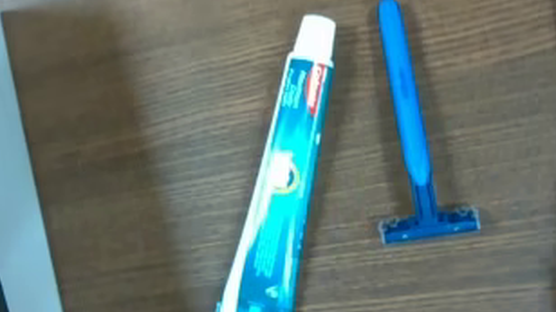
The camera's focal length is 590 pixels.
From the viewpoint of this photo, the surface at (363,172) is 0.275 meters away.
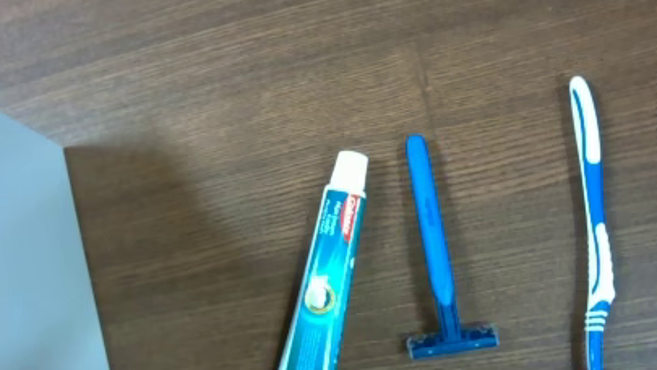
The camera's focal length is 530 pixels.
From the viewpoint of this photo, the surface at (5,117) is 0.284 meters away.
